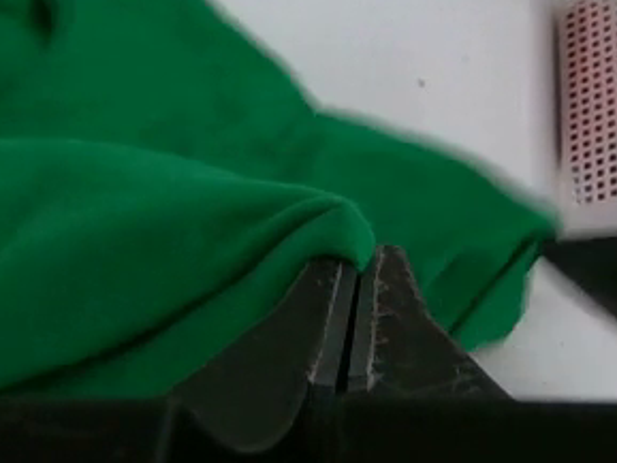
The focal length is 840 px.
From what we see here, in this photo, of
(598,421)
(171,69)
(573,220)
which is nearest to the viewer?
(598,421)

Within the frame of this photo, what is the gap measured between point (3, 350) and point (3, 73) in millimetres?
138

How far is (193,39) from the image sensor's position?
1.364 feet

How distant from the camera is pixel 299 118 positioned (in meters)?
0.441

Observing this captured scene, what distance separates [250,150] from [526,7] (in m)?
0.425

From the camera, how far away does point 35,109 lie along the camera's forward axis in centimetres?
34.2

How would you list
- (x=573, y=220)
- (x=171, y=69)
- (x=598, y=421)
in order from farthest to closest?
(x=573, y=220), (x=171, y=69), (x=598, y=421)

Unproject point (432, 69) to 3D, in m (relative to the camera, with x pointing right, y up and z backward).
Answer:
(0.091, 0.119, -0.602)

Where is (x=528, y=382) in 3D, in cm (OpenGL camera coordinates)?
(17.3, -11.8, -65.3)

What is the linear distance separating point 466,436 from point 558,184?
0.736 metres

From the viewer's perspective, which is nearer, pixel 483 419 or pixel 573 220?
pixel 483 419

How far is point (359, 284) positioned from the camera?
0.120 metres

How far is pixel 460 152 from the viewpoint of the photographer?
24.25 inches

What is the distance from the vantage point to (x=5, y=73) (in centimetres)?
33.6

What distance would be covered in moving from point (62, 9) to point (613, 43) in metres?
0.514

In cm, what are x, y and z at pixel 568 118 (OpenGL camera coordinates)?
(23.7, 10.3, -73.9)

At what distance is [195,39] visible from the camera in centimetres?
41.7

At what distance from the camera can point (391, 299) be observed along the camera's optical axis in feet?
0.367

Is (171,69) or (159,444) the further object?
(171,69)

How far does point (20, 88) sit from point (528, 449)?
0.336 meters

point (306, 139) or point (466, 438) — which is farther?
point (306, 139)

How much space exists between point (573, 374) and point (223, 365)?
0.675 metres

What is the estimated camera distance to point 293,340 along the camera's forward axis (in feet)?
0.324
